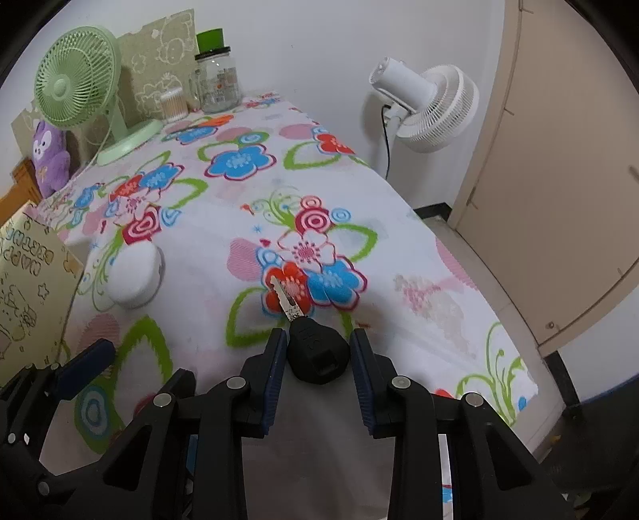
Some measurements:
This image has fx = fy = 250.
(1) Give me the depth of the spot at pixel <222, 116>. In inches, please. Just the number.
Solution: 14.4
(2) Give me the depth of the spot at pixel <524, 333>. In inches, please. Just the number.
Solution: 32.4
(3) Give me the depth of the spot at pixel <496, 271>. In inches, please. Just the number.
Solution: 39.0
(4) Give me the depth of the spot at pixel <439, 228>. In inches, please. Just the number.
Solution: 47.3
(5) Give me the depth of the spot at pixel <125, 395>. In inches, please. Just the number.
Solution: 4.1
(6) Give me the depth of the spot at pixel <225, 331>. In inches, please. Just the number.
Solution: 5.2
